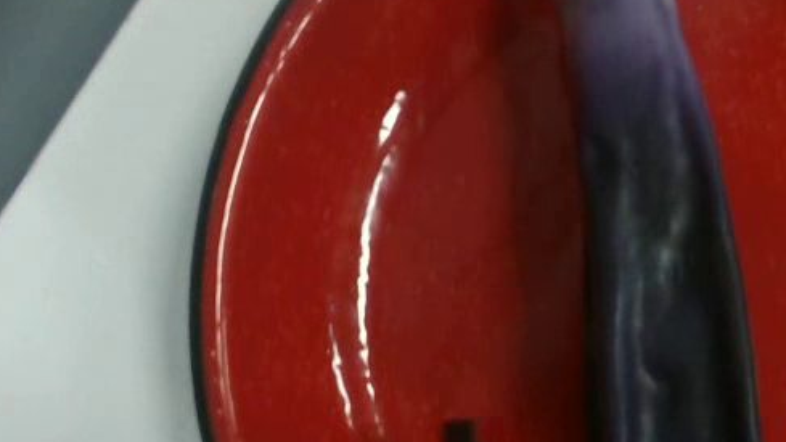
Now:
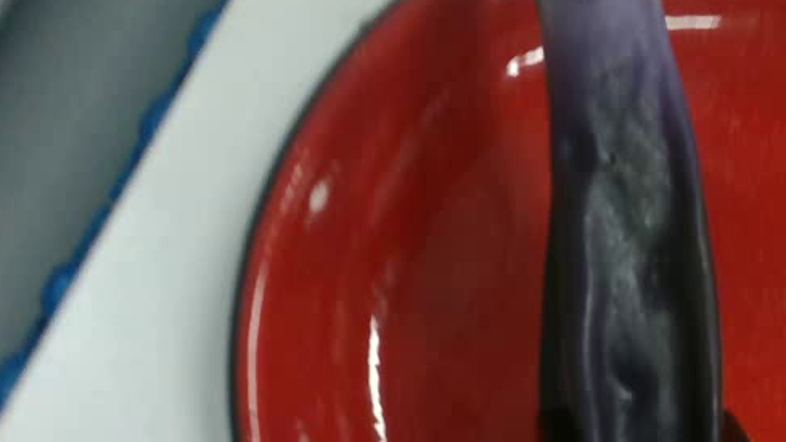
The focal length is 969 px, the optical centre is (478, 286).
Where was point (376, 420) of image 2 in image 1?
[362, 346]
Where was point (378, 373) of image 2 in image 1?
[366, 292]
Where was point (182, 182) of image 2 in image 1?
[148, 56]
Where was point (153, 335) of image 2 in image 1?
[106, 230]
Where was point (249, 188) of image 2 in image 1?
[226, 69]
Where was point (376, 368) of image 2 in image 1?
[365, 287]
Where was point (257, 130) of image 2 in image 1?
[239, 2]
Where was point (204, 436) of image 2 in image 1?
[159, 350]
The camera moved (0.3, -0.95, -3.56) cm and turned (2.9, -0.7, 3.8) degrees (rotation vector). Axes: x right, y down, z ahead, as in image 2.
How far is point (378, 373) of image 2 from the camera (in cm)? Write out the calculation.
Match in image 1: (366, 292)
Lens distortion: small
Without the rotation = (366, 292) rotated by (-2.9, 0.7, -3.8) degrees = (380, 348)
Disparity in y = 348 - 373 = -25 px
Pixels from centre = 348 - 286 = 62 px
Depth = (focal length · move down - pixels from centre · move ahead) / disparity = (969 · (-0.95) - 62 · (-3.56)) / (-25) = (-920.55 - (-220.72)) / (-25) = -699.83 / (-25) = 28.0 cm
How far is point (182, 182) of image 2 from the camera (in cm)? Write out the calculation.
Match in image 1: (148, 56)
Lens distortion: small
Without the rotation = (148, 56) rotated by (-2.9, 0.7, -3.8) degrees = (152, 130)
Disparity in y = 130 - 182 = -52 px
Pixels from centre = 130 - 286 = -156 px
Depth = (focal length · move down - pixels from centre · move ahead) / disparity = (969 · (-0.95) - (-156) · (-3.56)) / (-52) = (-920.55 - 555.36) / (-52) = -1475.91 / (-52) = 28.4 cm
